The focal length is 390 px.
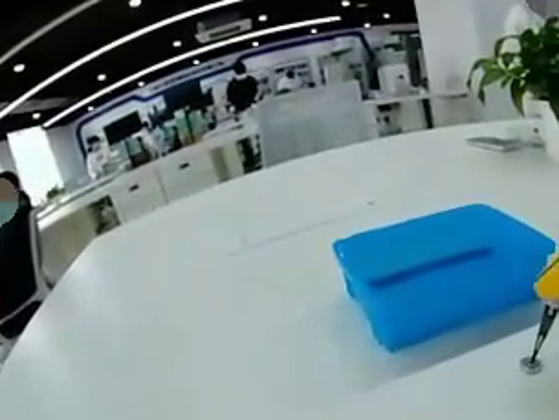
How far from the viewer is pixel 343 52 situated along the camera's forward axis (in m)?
5.392

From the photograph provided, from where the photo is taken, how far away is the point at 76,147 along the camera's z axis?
576.3cm

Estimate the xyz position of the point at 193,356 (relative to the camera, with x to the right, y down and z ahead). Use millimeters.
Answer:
(-88, 136, 353)

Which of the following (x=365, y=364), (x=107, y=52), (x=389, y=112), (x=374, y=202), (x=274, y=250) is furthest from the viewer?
(x=107, y=52)

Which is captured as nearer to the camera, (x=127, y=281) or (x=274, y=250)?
(x=274, y=250)

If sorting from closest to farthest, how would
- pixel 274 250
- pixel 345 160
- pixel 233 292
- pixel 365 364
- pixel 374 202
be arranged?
pixel 365 364, pixel 233 292, pixel 274 250, pixel 374 202, pixel 345 160

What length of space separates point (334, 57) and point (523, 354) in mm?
5715

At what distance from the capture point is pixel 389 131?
3.905 meters

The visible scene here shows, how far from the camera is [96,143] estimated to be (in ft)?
17.594

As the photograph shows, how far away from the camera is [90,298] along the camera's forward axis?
24.57 inches

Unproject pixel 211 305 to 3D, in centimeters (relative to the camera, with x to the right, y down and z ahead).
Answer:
(-8.1, 10.7, 44.0)

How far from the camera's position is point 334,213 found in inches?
23.64

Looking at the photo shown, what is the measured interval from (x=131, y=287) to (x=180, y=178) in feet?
7.002

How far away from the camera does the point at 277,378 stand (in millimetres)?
285

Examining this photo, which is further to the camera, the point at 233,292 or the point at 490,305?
the point at 233,292

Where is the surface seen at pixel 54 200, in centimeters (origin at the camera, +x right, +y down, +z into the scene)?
(-307.4, -36.9, 468.7)

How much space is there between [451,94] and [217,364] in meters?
3.194

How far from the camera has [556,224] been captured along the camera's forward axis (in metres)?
0.392

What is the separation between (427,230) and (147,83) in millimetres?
6020

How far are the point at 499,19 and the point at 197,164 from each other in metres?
2.409

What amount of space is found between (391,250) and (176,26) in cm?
569.4

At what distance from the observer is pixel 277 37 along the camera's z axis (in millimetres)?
5412

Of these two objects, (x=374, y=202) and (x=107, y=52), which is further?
(x=107, y=52)
